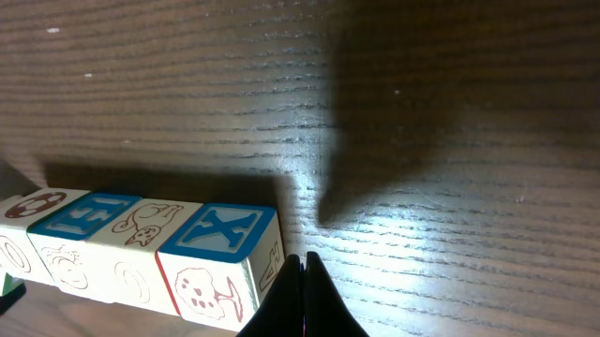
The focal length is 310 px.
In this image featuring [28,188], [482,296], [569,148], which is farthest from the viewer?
[28,188]

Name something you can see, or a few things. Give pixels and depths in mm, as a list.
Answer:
- X-faced end block (220, 245): 94 mm

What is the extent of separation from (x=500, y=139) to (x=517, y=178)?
1.2 centimetres

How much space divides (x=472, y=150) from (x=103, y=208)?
13.3 centimetres

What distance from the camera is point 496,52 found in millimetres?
70

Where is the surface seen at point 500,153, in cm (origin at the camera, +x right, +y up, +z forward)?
(5.3, 0.4, 7.9)

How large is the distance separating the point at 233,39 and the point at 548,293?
0.122 m

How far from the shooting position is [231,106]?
97 millimetres

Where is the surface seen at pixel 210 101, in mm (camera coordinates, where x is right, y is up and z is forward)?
(-28, 21, 99)

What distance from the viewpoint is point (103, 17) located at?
0.097 meters

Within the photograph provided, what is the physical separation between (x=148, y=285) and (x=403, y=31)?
11.0 centimetres

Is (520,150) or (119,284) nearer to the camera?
(520,150)

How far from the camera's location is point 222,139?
0.104 meters

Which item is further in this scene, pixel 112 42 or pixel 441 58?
pixel 112 42

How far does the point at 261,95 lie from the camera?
3.66 inches

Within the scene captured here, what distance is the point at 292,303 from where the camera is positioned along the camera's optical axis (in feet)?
0.212

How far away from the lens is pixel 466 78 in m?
0.074

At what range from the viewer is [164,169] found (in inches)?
4.64
